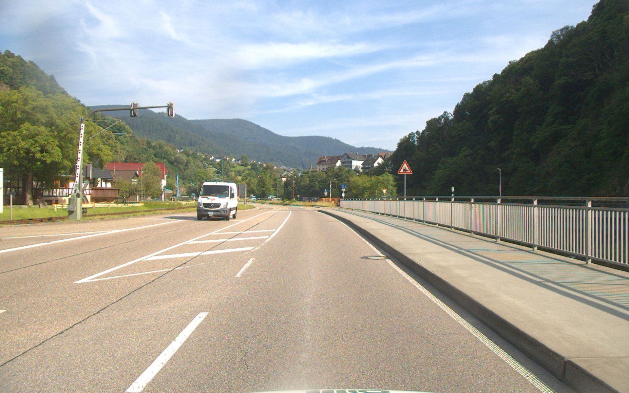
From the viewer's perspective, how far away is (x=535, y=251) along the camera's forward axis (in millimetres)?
12184

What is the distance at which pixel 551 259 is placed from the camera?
1050cm

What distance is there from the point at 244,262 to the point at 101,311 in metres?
5.41

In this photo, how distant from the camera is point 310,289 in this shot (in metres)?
8.71

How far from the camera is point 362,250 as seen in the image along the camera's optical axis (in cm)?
1518

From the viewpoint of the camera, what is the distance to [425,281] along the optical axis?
9425mm

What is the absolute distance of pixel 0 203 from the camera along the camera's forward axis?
3598 centimetres

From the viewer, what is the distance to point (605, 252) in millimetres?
9434

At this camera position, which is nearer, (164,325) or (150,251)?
(164,325)

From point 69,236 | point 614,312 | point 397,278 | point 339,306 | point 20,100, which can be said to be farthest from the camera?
point 20,100

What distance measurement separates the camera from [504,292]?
7508 millimetres

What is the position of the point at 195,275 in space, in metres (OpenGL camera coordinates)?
(-2.36, -1.50, -10.07)

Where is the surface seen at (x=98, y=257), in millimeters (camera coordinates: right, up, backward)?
(-5214, -1450, -12464)

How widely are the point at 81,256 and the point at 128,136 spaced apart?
105 ft

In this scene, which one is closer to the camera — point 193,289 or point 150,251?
point 193,289

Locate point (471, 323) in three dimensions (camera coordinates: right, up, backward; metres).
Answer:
(1.85, -1.51, -6.43)

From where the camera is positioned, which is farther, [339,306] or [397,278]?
[397,278]

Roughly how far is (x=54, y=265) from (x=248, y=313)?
619 cm

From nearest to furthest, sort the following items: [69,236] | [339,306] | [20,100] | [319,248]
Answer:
[339,306] → [319,248] → [69,236] → [20,100]

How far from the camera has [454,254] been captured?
11763 mm

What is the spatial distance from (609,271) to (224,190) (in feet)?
91.7

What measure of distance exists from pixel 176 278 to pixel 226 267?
162 centimetres

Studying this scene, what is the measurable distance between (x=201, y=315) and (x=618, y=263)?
6968mm
